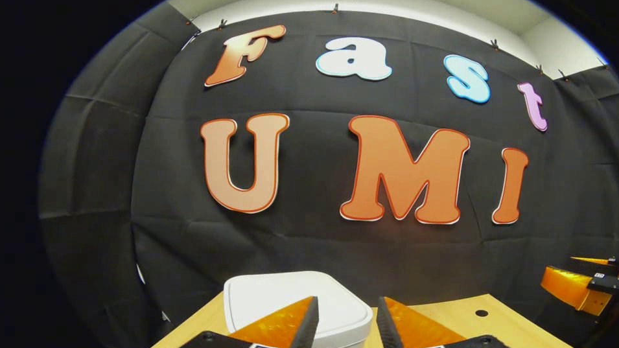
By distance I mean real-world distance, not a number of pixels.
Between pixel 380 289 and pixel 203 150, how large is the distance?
78.3cm

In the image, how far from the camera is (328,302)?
0.277 metres

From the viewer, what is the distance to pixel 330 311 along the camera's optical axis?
0.248 metres

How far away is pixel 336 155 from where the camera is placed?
572mm

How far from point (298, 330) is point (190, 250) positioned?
732mm

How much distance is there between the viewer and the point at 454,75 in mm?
496

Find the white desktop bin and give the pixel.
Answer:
(269, 293)

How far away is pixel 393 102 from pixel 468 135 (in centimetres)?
26.6

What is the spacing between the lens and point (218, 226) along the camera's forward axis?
63.4cm

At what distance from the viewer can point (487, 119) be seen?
482 millimetres

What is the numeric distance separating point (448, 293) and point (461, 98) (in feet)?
2.583

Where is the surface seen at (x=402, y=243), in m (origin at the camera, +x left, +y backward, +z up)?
(-0.273, -0.535, -0.233)

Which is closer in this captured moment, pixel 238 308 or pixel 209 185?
pixel 238 308

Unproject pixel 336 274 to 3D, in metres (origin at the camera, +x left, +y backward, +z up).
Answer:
(-0.075, -0.567, -0.351)

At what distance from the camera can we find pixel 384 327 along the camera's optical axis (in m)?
0.085

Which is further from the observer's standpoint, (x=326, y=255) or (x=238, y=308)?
(x=326, y=255)

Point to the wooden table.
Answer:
(502, 336)

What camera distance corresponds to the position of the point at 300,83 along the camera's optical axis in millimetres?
597

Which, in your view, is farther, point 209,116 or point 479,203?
point 209,116
